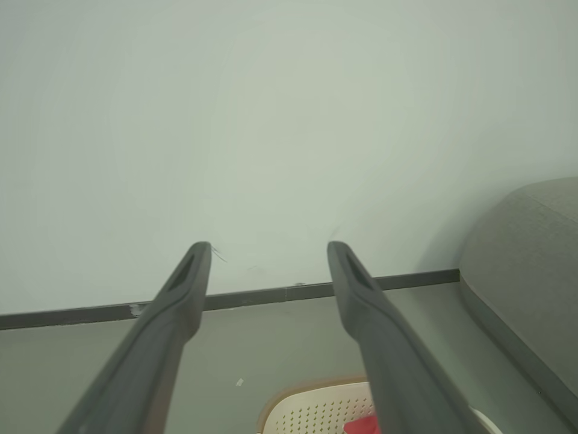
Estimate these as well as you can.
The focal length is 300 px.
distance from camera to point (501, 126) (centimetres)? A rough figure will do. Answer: 57
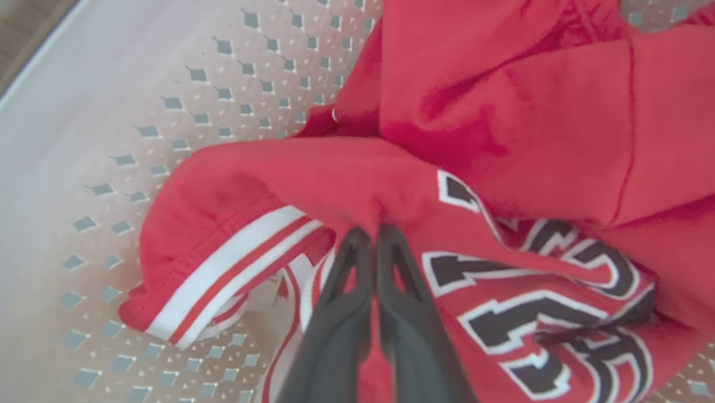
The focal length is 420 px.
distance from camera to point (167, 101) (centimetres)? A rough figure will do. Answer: 14
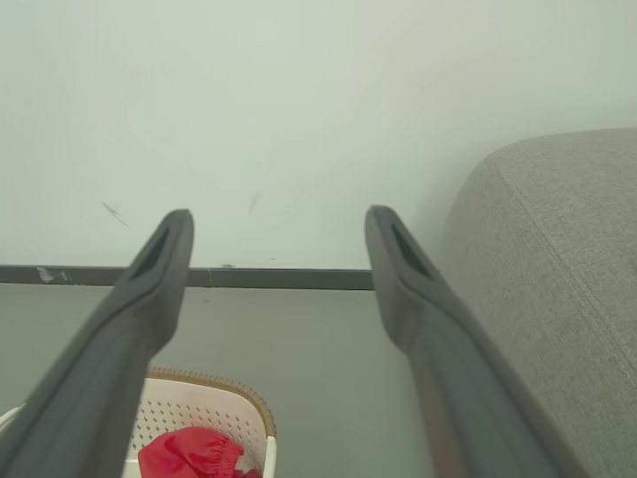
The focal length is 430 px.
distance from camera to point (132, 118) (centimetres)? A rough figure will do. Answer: 61
